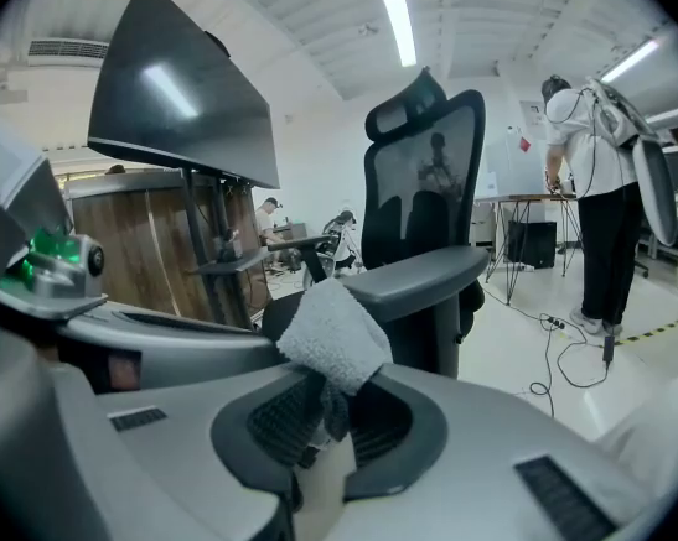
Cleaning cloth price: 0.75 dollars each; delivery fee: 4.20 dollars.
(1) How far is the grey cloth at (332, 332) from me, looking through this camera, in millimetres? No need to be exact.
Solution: 92 mm
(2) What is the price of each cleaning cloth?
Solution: Each cleaning cloth costs 0.75 dollars.
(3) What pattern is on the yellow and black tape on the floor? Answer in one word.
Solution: Striped
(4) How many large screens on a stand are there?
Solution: Just one.
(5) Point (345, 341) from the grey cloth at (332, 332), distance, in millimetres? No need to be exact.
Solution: 8 mm
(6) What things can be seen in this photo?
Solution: A gripper holding a cloth, an office chair, a large screen on a stand, a table, cables on the floor and some people are in view.
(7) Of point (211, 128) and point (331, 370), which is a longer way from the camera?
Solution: point (211, 128)
